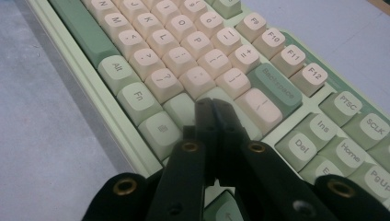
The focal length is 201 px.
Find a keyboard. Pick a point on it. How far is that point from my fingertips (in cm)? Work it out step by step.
Where the fingertips would meet: pixel (210, 122), depth ≈ 11.2 cm
Keyboard: pixel (184, 60), depth ≈ 12.6 cm
Forward = object depth - fingertip depth = 12.6 - 11.2 = 1.4 cm
Right of the fingertips ≈ -1.5 cm
Down from the fingertips ≈ -3.8 cm
Distance = √(forward² + right² + down²) = √(1.4² + (-1.5)² + (-3.8)²) = 4.3 cm
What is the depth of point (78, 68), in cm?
12.2
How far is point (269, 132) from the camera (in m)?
0.119
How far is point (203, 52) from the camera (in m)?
0.135
